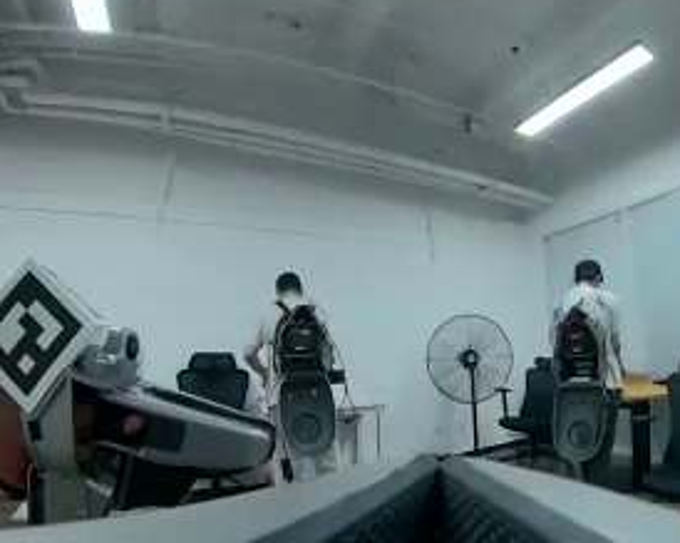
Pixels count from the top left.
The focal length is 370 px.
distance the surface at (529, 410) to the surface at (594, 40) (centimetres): 334
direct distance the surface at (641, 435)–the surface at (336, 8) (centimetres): 399
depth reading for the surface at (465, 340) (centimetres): 301
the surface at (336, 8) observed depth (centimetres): 269
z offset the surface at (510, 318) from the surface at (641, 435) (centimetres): 160
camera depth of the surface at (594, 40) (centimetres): 234
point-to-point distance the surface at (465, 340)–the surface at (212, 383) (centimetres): 200
